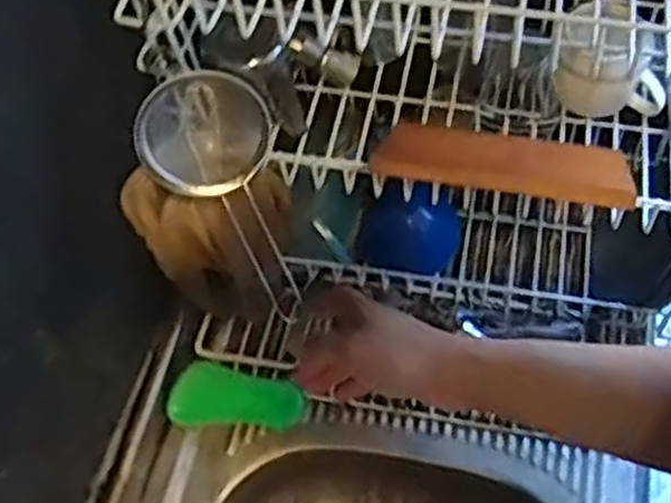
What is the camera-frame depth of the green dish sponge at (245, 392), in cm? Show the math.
Opposite edges: (168, 395), (307, 398)
True span across the view ≈ 13.2 cm
Span in the image = √((307 − 168)² + (398 − 395)²) = 139 px
Focal length ≈ 810 px
Distance = focal length × true span / span in the image = 810 × 13.2 / 139 = 76.9 cm
